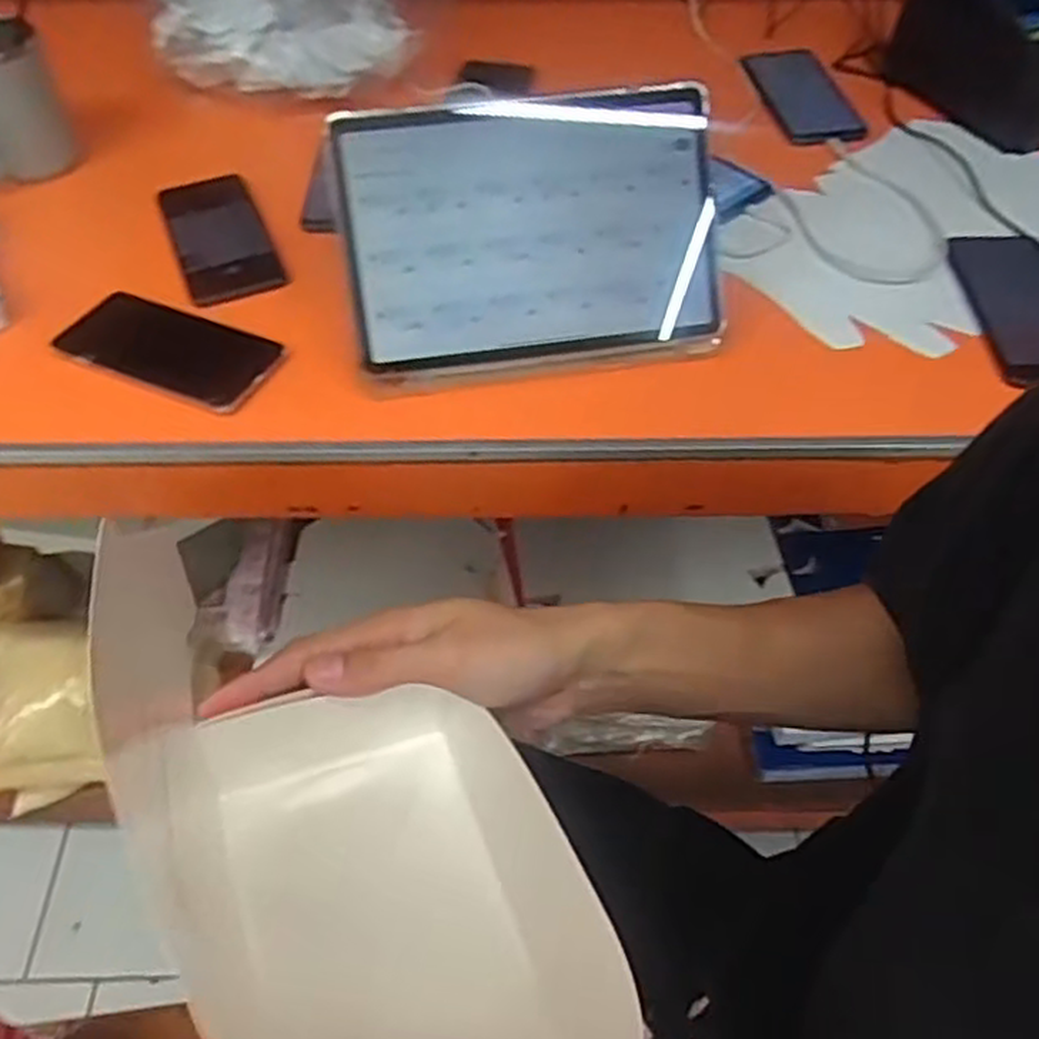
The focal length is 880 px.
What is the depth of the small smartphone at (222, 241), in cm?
71.7
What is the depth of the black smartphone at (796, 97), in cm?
86.9
